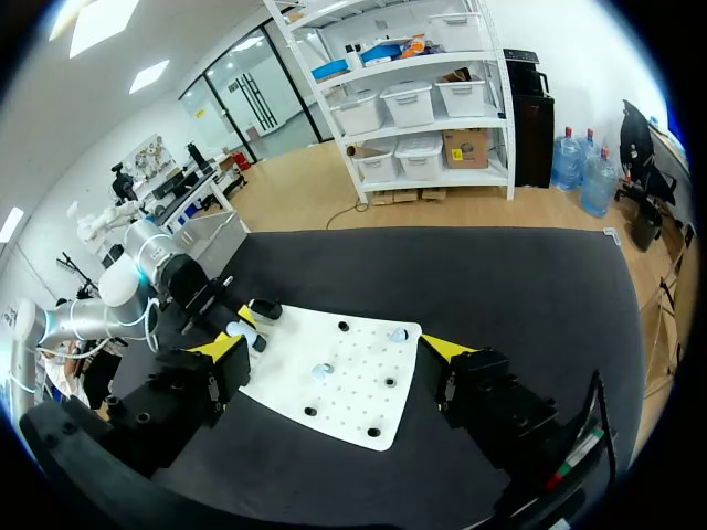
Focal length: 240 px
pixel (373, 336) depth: 279 mm
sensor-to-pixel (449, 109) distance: 1058 mm
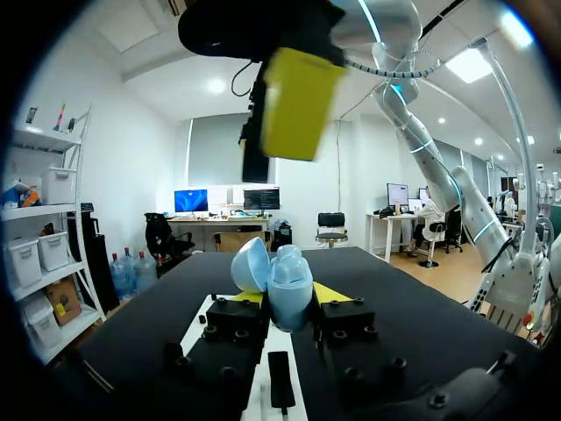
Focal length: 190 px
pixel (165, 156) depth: 2387 mm
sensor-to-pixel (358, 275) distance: 441 mm
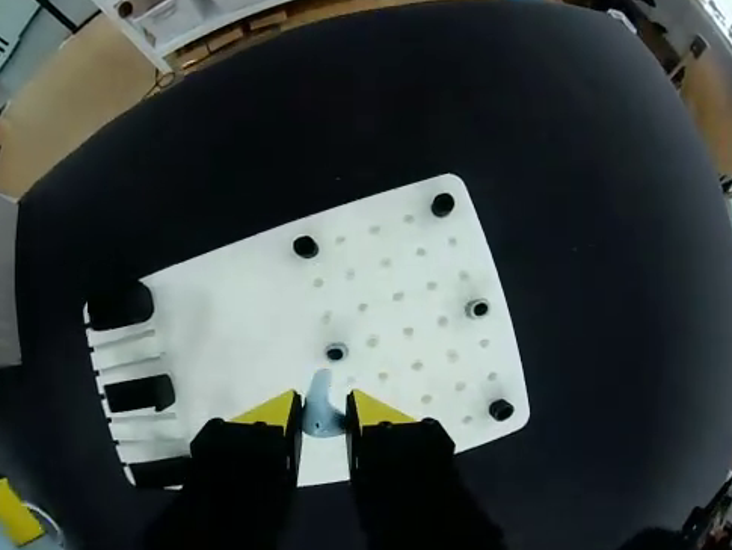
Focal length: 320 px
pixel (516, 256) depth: 177 mm
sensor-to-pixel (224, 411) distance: 171 mm
